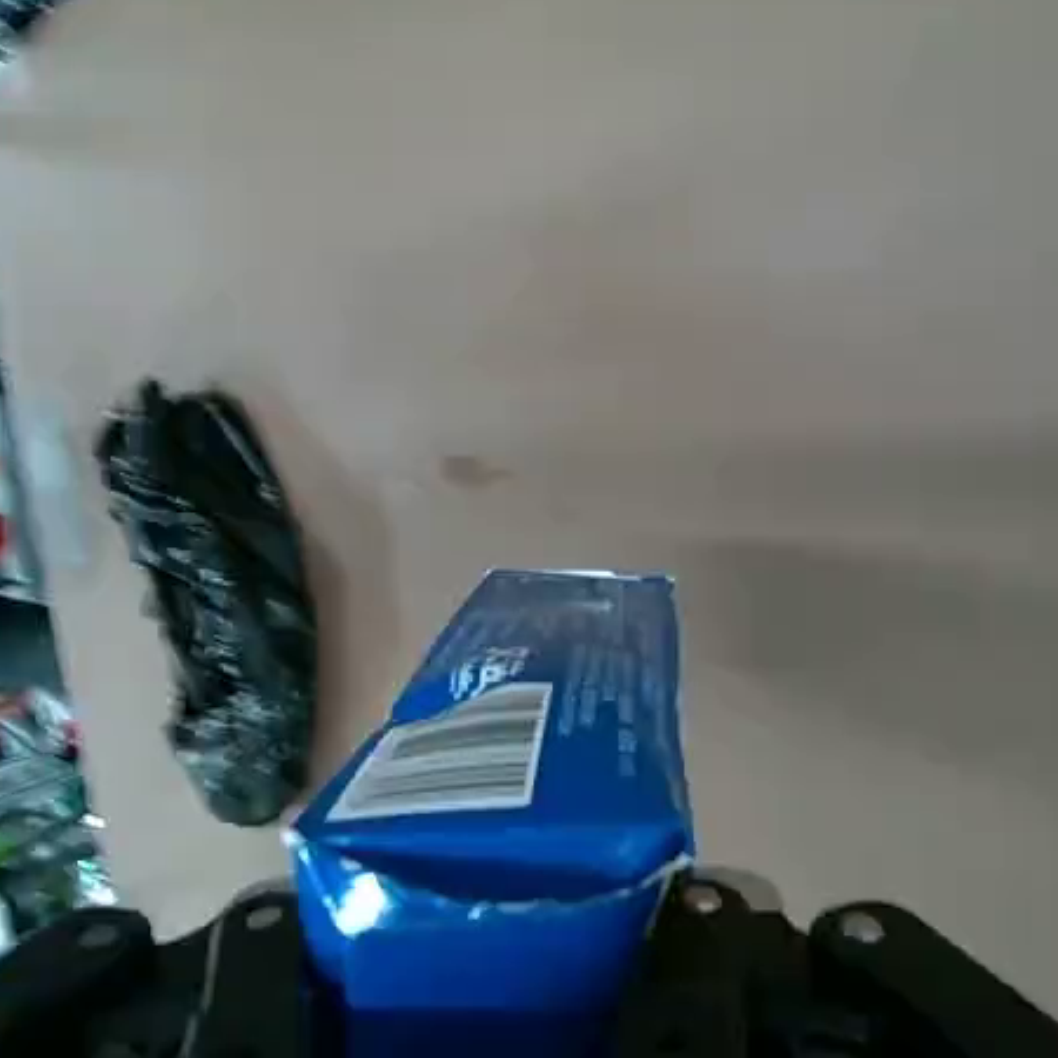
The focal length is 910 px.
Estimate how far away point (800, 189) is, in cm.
40.3
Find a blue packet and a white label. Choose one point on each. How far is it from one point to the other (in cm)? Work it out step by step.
Blue packet: pixel (494, 847), depth ≈ 9.6 cm
White label: pixel (469, 758), depth ≈ 11.5 cm
Offset across the image ≈ 0.7 cm
Depth offset = 11.5 - 9.6 = 1.9 cm
Total distance = sqrt(offset across the image^2 + depth offset^2) = sqrt(0.7^2 + 1.9^2) = 2.0 cm
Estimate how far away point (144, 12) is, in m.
0.809
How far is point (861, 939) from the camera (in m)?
0.099
